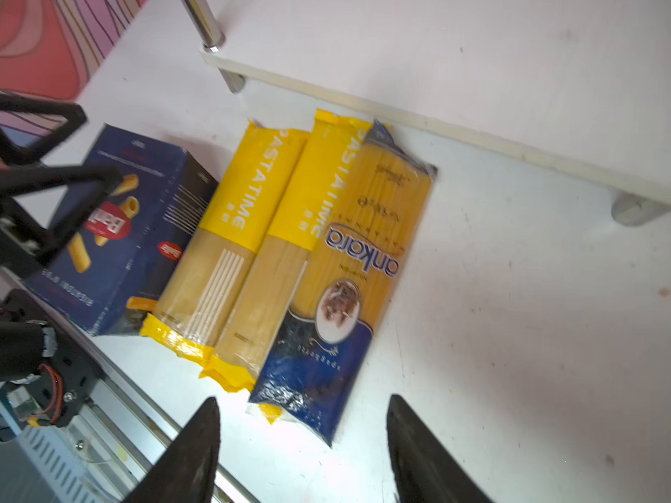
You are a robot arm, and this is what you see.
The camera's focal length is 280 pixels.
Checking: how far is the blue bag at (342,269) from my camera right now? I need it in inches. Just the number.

11

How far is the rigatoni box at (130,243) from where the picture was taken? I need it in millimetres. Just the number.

262

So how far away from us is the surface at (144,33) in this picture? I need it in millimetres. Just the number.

456

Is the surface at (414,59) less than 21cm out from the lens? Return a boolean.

false

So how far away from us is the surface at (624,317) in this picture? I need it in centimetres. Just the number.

27

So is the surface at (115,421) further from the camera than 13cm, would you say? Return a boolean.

true

